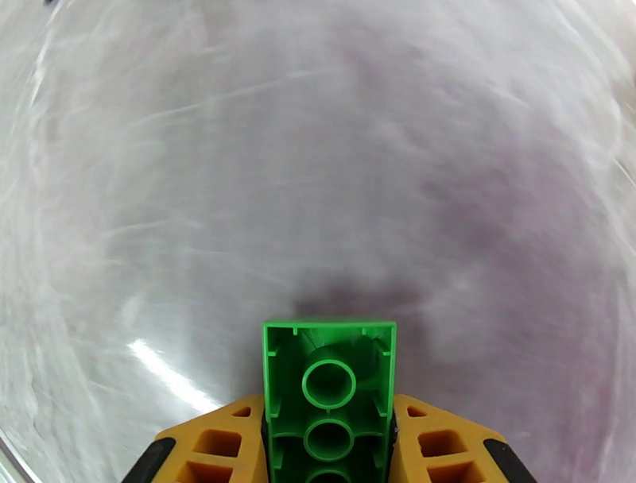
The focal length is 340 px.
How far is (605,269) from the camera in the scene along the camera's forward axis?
11.3 centimetres

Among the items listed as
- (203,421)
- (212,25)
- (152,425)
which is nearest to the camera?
(203,421)

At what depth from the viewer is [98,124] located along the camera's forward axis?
109mm

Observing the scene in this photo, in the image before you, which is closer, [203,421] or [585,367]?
[203,421]

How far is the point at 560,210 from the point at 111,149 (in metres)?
0.18

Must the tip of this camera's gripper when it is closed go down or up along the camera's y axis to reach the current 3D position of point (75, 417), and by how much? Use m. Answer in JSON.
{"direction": "down", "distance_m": 0.024}

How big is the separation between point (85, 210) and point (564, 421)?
0.22 meters

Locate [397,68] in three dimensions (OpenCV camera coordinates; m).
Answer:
(0.028, -0.069, 0.117)

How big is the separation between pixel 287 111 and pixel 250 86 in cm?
1.9

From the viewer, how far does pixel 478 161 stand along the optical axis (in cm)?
11.4

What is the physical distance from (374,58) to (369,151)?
0.04 meters

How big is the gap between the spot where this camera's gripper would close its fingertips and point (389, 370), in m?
0.03

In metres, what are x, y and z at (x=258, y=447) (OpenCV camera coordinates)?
(-0.015, 0.045, 0.063)

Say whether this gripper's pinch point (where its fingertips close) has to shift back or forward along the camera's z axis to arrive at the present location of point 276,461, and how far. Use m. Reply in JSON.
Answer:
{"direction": "back", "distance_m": 0.025}

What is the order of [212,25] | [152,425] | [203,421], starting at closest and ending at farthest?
[203,421] → [152,425] → [212,25]

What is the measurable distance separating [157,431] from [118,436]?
21 mm

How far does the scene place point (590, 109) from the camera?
0.405 feet

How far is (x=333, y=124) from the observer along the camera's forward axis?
113 mm

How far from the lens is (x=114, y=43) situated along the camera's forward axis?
11.4cm

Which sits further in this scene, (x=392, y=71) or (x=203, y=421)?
(x=392, y=71)

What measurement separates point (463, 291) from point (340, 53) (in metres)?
0.10

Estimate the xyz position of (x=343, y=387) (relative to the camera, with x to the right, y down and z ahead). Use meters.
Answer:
(0.004, 0.035, 0.078)

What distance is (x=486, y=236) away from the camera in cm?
11.1

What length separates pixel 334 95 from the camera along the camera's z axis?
0.375 ft

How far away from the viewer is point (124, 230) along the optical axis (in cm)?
10.4

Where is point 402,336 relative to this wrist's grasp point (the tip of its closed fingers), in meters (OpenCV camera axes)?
(0.023, -0.019, 0.015)

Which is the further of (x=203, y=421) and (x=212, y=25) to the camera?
(x=212, y=25)
